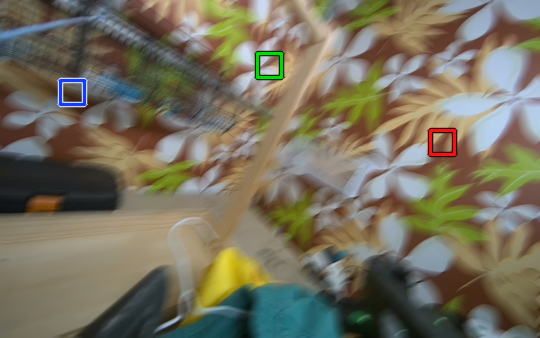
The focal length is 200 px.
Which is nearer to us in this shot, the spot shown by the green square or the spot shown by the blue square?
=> The spot shown by the blue square
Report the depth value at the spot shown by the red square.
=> ~58.4 cm
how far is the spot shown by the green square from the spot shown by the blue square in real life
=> ~58.8 cm
